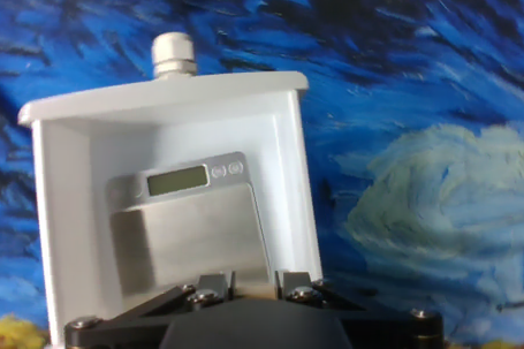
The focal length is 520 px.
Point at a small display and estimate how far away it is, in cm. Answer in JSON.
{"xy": [182, 180], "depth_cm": 37.0}
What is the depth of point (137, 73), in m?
0.494
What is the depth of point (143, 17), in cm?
50.0
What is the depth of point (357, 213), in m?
0.486
